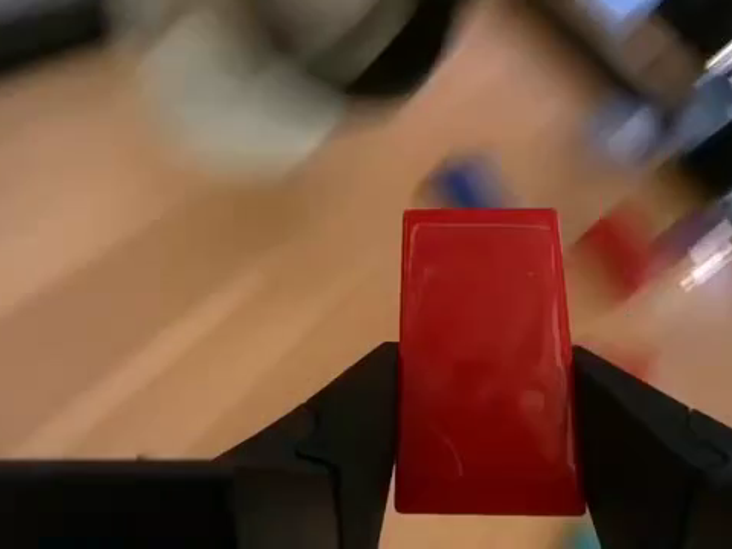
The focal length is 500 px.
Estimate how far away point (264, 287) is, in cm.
25.2
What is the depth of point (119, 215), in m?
0.24
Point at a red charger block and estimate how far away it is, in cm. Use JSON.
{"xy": [487, 462], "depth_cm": 8.8}
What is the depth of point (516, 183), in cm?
36.2
